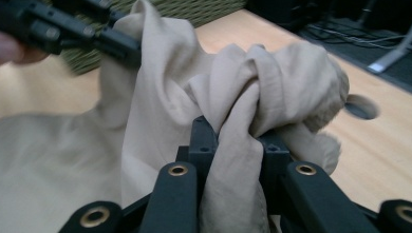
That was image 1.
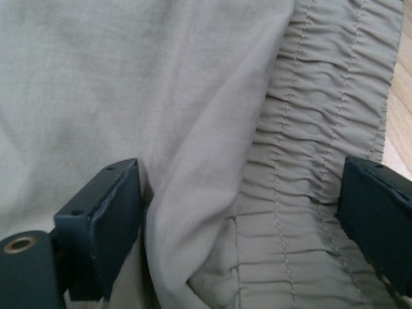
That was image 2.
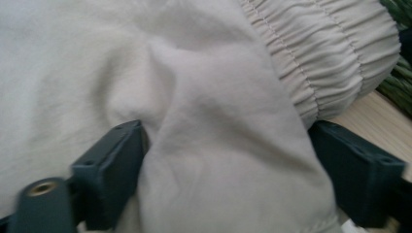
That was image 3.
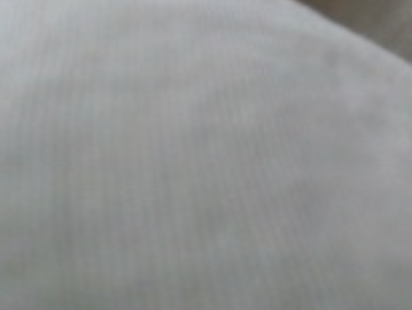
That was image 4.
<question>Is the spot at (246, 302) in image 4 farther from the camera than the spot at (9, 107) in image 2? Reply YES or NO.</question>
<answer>NO</answer>
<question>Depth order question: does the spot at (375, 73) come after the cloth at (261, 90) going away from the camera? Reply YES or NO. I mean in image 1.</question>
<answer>YES</answer>
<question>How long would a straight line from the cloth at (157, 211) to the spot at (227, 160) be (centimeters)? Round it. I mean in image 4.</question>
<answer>About 1 centimeter</answer>
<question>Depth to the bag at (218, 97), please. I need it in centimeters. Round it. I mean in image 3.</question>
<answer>About 8 centimeters</answer>
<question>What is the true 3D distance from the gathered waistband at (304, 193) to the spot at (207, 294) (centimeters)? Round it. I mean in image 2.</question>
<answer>About 5 centimeters</answer>
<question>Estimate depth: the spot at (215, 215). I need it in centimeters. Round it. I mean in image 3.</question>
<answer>About 8 centimeters</answer>
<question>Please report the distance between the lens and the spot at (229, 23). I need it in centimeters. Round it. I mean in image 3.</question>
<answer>About 9 centimeters</answer>
